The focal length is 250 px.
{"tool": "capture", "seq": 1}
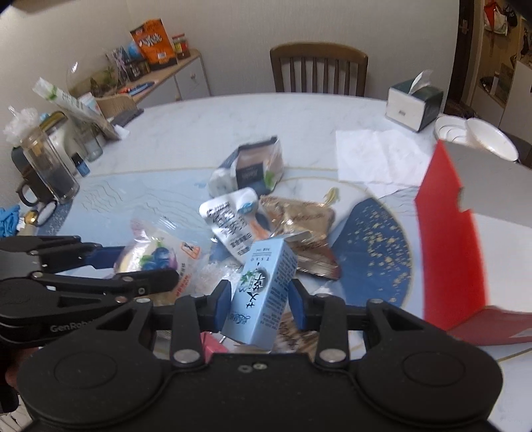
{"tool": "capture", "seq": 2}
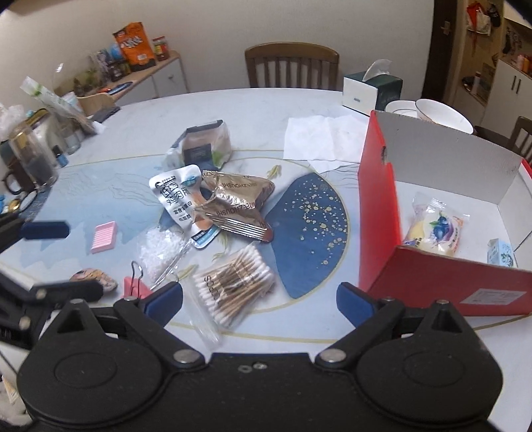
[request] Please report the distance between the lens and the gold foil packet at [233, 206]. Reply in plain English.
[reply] I'd say 271 mm.
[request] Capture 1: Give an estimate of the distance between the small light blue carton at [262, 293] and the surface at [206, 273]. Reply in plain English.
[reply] My estimate is 160 mm.
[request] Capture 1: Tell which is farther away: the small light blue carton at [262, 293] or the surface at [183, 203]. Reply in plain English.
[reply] I think the surface at [183, 203].
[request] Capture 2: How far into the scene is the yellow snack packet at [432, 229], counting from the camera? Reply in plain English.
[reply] 216 mm.
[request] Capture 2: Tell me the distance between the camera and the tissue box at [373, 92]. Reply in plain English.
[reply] That's 413 mm.
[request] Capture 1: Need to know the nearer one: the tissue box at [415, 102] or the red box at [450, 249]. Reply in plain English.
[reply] The closer one is the red box.
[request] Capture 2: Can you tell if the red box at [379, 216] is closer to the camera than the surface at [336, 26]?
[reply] yes
